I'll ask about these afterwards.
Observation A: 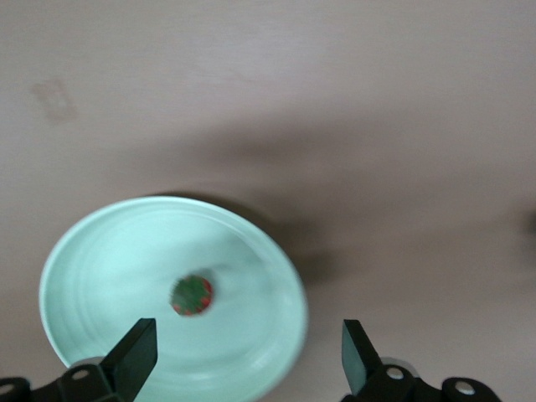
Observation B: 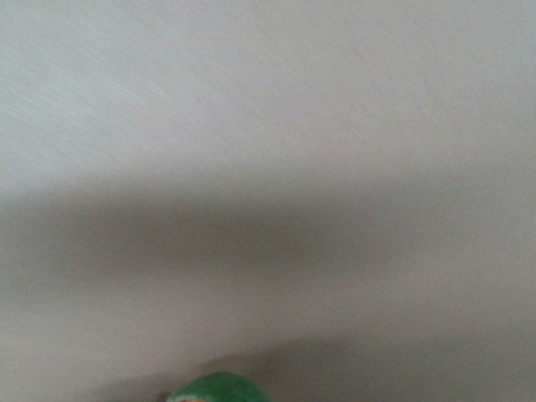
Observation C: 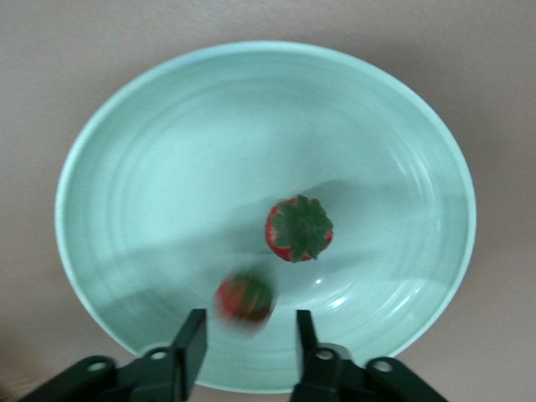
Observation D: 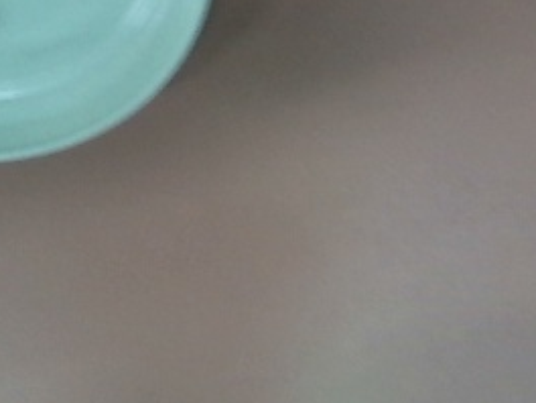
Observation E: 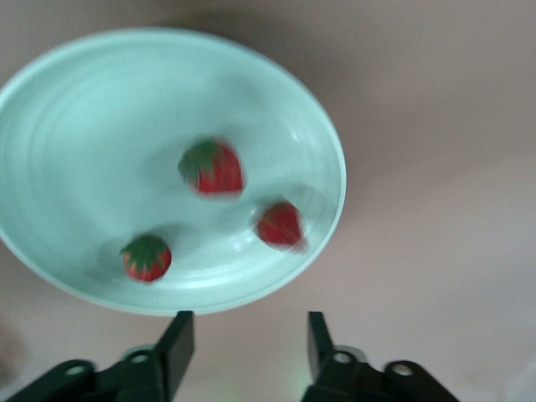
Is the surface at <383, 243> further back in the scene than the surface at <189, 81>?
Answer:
yes
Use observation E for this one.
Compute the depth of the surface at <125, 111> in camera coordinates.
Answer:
168 mm
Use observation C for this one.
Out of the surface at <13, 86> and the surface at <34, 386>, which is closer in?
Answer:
the surface at <13, 86>
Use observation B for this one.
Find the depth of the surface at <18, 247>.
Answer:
151 mm
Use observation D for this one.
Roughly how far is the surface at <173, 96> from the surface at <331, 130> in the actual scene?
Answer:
75 mm
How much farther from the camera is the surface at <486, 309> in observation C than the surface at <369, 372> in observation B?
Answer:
35 mm
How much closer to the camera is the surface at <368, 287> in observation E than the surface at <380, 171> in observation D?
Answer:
72 mm
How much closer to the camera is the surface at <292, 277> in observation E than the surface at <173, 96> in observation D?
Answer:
99 mm
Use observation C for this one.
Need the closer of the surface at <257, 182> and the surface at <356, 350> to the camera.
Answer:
the surface at <257, 182>
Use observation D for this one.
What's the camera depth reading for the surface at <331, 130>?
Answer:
366 mm
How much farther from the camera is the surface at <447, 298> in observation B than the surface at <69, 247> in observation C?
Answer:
23 mm
